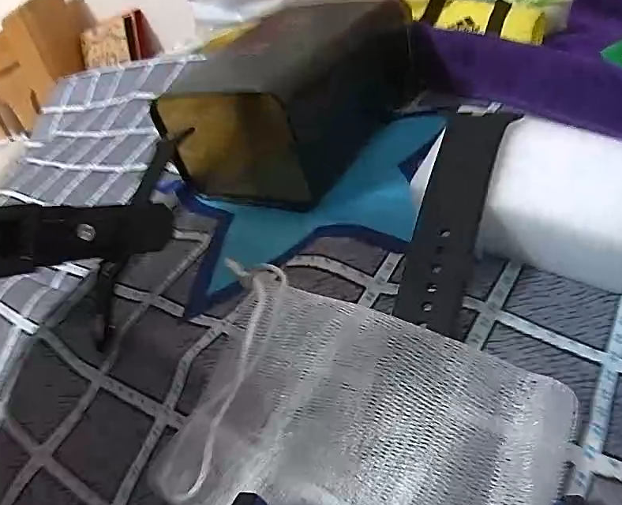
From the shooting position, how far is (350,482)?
11.9cm

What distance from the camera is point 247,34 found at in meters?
0.24

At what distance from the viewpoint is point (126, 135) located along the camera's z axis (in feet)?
1.11

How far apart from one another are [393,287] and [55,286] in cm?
17.2

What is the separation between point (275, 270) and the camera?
0.626ft

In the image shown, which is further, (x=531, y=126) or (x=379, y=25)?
(x=379, y=25)

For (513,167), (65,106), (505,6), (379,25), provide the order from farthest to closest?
(65,106), (505,6), (379,25), (513,167)

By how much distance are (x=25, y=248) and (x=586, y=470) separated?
0.522 ft

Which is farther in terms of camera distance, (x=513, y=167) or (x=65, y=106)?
(x=65, y=106)

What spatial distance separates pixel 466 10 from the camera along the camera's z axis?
0.952ft

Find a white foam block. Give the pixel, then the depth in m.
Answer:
(566, 195), 0.141 m

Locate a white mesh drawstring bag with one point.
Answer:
(400, 424)

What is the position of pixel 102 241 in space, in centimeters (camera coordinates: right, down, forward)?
(-7.2, -0.7, 15.8)

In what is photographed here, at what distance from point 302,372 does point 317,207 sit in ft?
0.28

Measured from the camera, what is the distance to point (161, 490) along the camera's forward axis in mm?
135

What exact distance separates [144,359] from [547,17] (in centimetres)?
32.3

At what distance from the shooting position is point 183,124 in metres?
0.21

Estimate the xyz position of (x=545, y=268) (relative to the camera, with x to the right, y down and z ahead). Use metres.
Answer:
(0.082, 0.003, 0.158)

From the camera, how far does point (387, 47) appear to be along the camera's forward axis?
0.747ft
